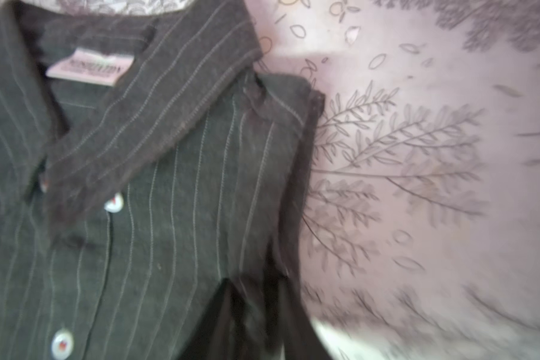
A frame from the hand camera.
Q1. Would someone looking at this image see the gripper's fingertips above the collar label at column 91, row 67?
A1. No.

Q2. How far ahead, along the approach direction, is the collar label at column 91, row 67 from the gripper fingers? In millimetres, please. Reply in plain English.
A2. The along-axis distance from the fingertips to the collar label at column 91, row 67 works out to 64 mm.

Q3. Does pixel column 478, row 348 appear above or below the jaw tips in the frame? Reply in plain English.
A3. In the frame, pixel column 478, row 348 is below the jaw tips.

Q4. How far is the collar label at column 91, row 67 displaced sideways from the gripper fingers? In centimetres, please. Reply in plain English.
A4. Measured left/right from the fingertips, the collar label at column 91, row 67 sits 8.9 cm to the left.

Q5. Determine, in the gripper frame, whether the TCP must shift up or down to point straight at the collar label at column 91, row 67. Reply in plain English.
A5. In the gripper's own frame, the vertical direction toward the collar label at column 91, row 67 is up.

